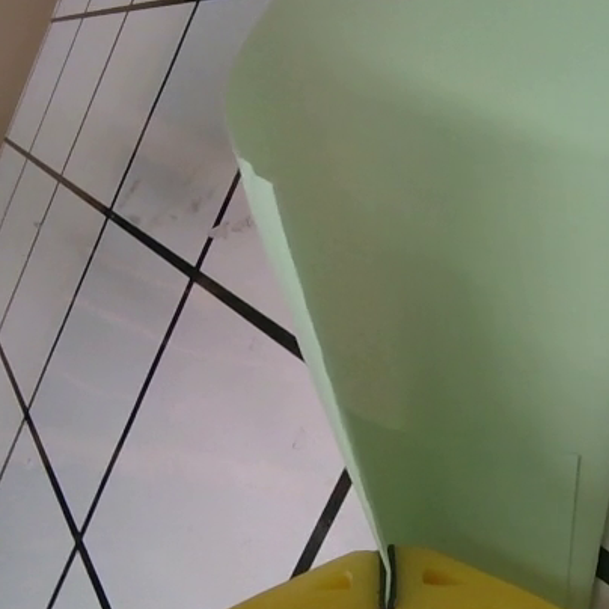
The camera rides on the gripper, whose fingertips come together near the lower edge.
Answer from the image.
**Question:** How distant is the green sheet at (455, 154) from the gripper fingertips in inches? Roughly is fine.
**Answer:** Roughly 3 inches.

